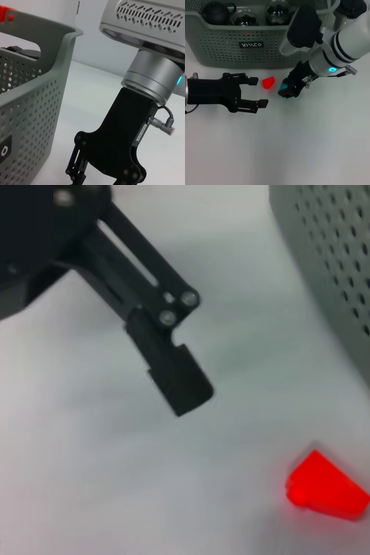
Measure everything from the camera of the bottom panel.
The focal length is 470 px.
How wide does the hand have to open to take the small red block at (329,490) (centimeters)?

~2.1 centimeters.

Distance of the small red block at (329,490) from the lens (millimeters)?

~198 millimeters.

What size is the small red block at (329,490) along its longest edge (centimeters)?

~3.3 centimeters.

